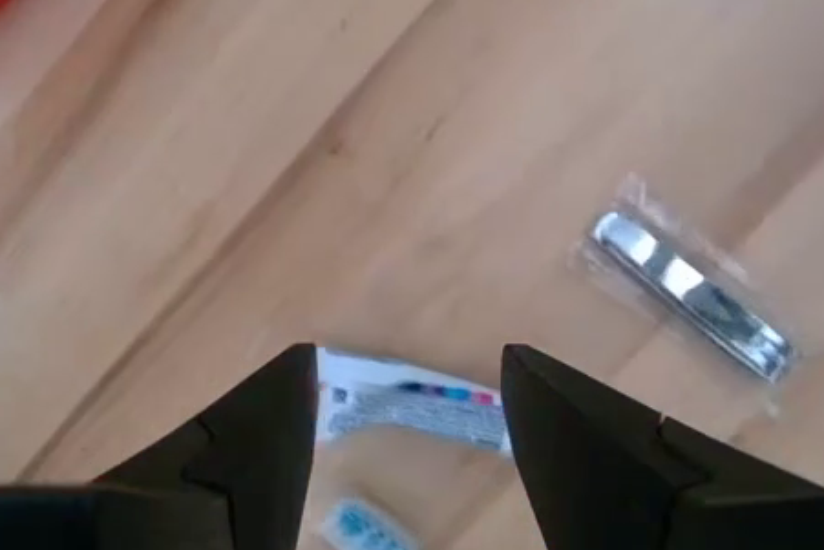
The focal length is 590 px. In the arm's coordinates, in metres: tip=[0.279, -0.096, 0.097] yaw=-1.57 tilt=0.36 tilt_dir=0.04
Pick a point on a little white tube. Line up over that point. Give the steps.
Little white tube: at (408, 408)
Spot straight below the gripper: (392, 326)
Offset right in the image ~ 0.004 m
Offset up in the image ~ -0.026 m
Image right, in the arm's axes = (cos(yaw), sin(yaw)) = (cos(-1.57), sin(-1.57)) = (0.001, -1.000)
Image up, in the arm's axes = (-sin(yaw), cos(yaw)) = (1.000, 0.001)
Move = offset right * image right + offset up * image up = 0.004 * (0.001, -1.000) + (-0.026) * (1.000, 0.001) = (-0.026, -0.004) m
Target = tip + move = (0.279, -0.096) + (-0.026, -0.004) = (0.253, -0.100) m
Length of the move = sqrt((-0.026)**2 + (-0.004)**2) = 0.026 m
Lined up before moving (within 0.02 m)? 0.026 >= 0.02, so no
